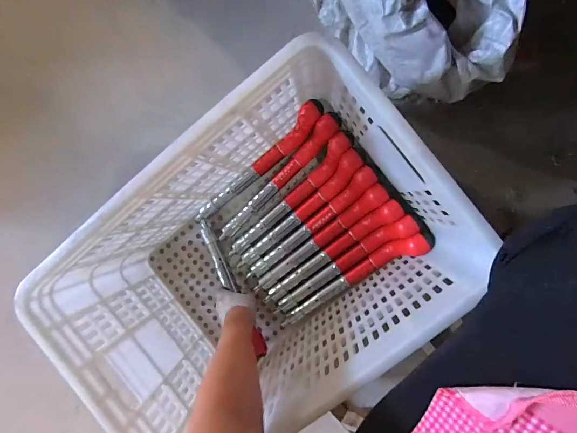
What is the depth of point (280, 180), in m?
0.609
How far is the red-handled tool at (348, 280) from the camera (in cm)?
60.8
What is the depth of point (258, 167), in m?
0.602
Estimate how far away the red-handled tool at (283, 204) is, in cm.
61.3
